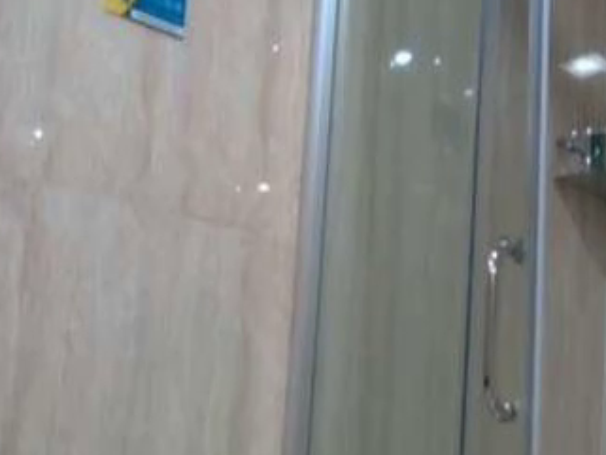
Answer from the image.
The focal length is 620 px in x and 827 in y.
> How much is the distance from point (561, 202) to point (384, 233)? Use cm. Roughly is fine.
roughly 50 centimetres
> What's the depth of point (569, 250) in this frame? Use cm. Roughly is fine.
The depth is 142 centimetres.
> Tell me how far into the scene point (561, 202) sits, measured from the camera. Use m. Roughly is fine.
1.38 metres, roughly.
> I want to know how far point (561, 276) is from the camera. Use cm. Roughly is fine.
Roughly 138 centimetres.
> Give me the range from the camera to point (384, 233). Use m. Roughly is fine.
About 1.15 metres from the camera.
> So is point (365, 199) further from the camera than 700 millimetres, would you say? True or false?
True.
